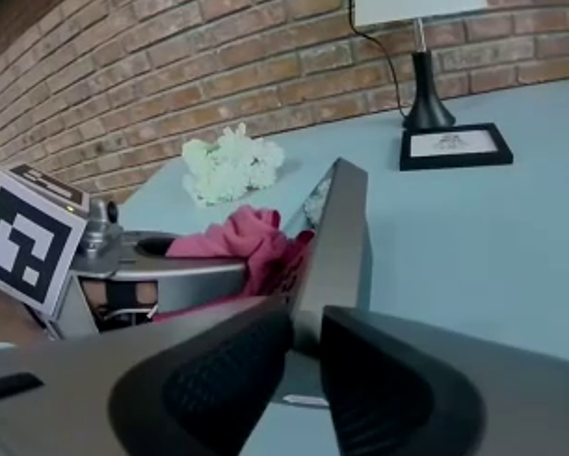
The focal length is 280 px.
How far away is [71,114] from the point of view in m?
0.708

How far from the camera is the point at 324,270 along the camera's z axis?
5.29 inches

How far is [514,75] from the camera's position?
43.8 cm

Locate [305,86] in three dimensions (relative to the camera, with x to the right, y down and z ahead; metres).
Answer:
(0.044, -0.306, 0.554)

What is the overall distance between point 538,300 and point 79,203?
330 millimetres

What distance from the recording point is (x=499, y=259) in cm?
21.0

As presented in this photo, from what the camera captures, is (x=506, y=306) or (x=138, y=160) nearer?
(x=506, y=306)

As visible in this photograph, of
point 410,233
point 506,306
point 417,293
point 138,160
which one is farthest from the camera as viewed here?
point 138,160

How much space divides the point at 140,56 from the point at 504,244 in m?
0.790

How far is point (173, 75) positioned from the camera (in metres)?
0.586

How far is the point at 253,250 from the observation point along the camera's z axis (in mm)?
213

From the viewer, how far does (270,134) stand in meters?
0.643

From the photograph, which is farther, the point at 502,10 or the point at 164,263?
the point at 502,10

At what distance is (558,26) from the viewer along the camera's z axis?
0.340 m

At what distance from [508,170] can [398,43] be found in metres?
0.360

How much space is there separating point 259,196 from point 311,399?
31.2 cm

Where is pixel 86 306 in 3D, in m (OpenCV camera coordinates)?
(-0.116, 0.050, 0.152)

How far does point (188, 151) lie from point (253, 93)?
9.80 inches

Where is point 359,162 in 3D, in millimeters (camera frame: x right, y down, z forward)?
(118, -100, 419)

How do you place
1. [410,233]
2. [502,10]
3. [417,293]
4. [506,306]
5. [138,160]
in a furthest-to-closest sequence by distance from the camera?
[138,160]
[502,10]
[410,233]
[417,293]
[506,306]

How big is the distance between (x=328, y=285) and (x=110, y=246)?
6.06 inches

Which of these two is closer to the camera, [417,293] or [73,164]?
[417,293]

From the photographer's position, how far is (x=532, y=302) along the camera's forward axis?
17.1 centimetres
